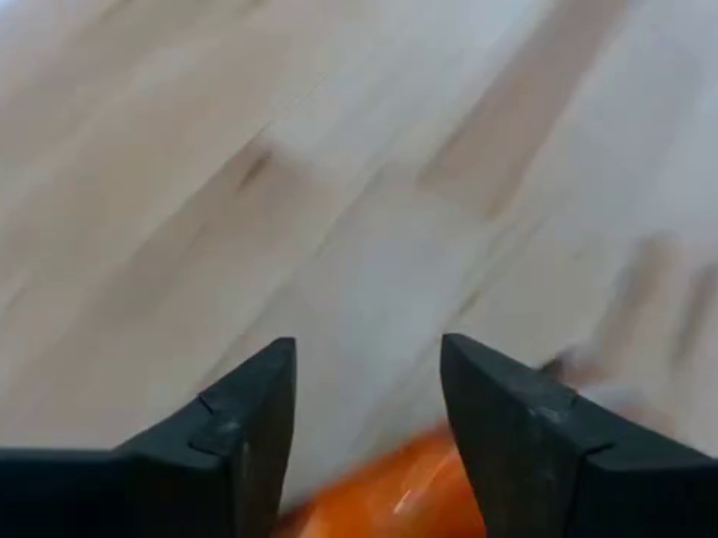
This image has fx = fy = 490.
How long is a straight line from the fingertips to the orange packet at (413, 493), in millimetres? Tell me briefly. Measured from the fingertips, the orange packet at (413, 493) is 38 mm away.
